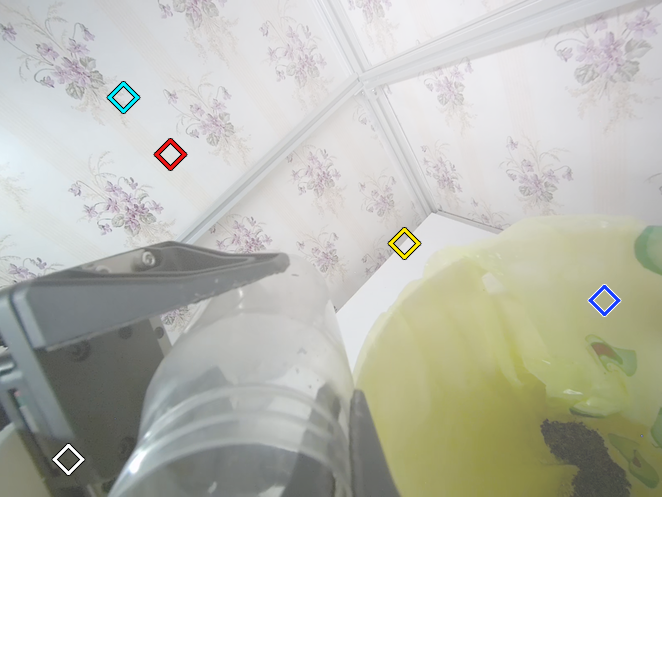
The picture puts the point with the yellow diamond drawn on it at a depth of 76.6 cm.
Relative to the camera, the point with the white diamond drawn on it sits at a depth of 10.3 cm.
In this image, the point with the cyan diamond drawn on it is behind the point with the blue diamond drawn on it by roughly 32.1 cm.
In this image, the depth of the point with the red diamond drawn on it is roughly 56.7 cm.
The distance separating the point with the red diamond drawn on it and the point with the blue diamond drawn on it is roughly 67.1 cm.
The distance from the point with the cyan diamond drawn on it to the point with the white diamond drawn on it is 59.4 cm.
